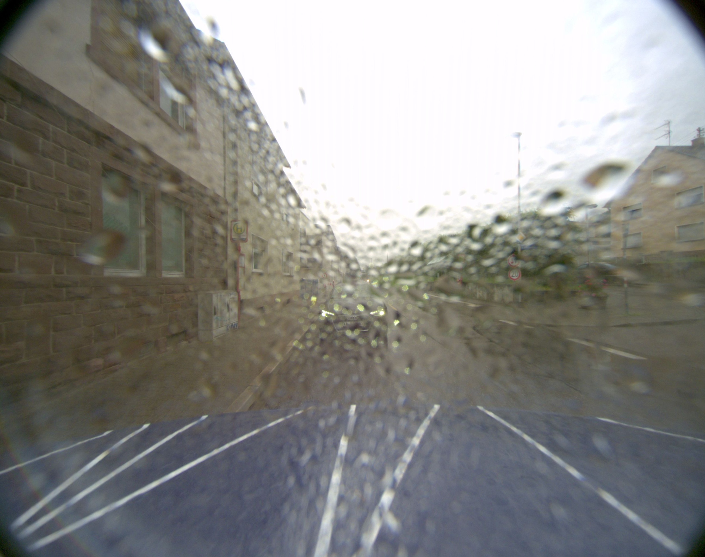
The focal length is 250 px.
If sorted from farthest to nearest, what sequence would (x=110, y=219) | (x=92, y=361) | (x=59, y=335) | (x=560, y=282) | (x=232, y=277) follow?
1. (x=560, y=282)
2. (x=232, y=277)
3. (x=110, y=219)
4. (x=92, y=361)
5. (x=59, y=335)

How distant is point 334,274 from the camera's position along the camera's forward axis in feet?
118

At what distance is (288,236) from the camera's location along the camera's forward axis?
547 inches

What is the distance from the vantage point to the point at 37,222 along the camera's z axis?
2.86 metres

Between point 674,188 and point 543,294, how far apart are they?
69.1ft

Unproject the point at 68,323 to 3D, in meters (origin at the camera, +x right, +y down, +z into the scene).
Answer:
(-3.57, 0.53, 3.10)

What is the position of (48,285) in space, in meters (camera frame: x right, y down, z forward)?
(-3.59, 0.05, 2.91)

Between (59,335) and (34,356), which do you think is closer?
(34,356)

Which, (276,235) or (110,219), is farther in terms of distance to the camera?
(276,235)

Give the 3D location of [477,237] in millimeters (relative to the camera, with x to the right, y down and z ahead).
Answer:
(9366, -3293, 18775)

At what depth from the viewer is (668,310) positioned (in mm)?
8449

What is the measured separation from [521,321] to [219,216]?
10.6 metres

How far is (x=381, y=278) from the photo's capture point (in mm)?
65466

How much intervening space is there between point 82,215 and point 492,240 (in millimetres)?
19076

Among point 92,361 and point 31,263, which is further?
point 92,361

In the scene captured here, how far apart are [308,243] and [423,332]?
2628cm

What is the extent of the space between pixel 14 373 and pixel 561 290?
16523mm

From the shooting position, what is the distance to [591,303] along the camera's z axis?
9142 millimetres

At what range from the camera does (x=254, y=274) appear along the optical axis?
31.2ft

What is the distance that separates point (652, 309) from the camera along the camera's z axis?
28.7 ft

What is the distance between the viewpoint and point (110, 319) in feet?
11.9

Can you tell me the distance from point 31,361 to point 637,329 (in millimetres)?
12073

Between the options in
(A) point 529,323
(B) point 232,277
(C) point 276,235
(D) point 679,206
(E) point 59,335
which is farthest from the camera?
(D) point 679,206
